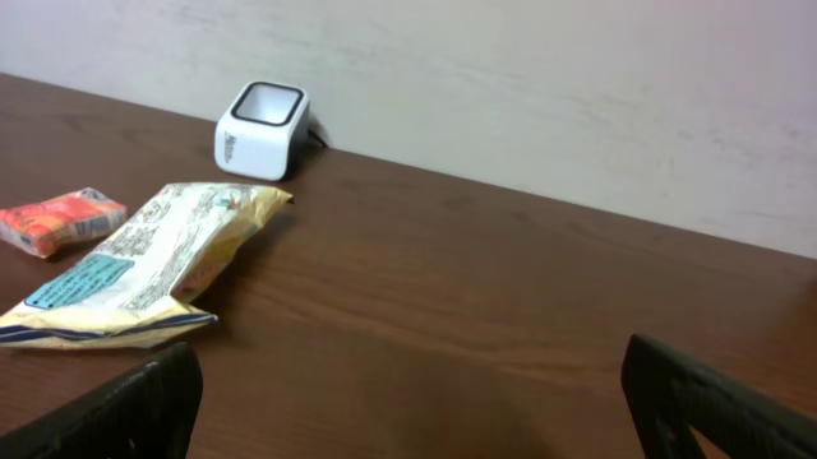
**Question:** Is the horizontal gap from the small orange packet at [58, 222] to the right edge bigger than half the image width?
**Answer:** Yes.

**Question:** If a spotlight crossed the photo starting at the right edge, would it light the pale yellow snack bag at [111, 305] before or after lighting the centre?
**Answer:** After.

